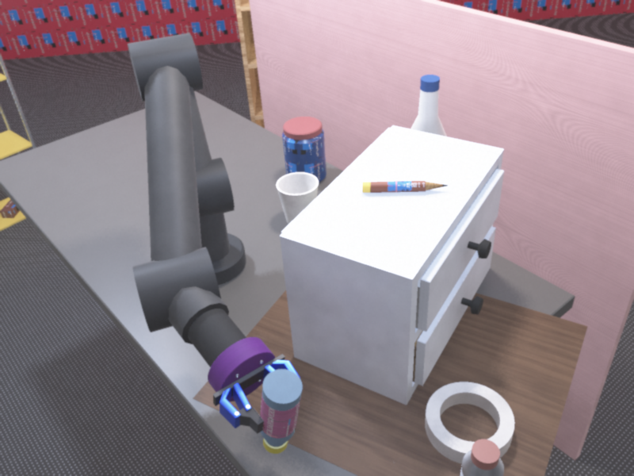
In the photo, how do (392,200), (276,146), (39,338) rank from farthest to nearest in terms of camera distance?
(39,338), (276,146), (392,200)

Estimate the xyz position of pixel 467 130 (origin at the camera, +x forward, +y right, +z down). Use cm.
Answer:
(131.1, 32.4, -23.0)

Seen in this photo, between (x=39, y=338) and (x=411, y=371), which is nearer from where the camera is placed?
(x=411, y=371)

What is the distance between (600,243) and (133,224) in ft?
2.992

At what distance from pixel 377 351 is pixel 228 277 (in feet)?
1.149

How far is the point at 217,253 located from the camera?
41.20 inches

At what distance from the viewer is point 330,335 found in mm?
838

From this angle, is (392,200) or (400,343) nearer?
(400,343)

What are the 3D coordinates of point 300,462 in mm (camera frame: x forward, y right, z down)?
(775, -21, 285)

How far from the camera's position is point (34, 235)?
2408 millimetres

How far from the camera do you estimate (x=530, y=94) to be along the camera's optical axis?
115.3 centimetres

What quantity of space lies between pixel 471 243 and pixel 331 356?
25.0 centimetres

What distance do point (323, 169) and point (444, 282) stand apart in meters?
0.563

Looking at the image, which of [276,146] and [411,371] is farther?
[276,146]

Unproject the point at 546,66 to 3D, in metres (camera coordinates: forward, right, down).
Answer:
(1.102, 0.413, -0.309)

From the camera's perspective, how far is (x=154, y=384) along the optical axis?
1.774m

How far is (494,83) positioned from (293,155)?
422 millimetres

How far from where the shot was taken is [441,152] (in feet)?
3.022

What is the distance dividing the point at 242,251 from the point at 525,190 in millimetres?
603

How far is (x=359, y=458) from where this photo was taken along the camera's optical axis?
774mm

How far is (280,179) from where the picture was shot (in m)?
1.167

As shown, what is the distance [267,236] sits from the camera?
1.161 meters

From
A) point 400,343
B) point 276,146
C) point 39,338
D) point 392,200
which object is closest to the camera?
point 400,343
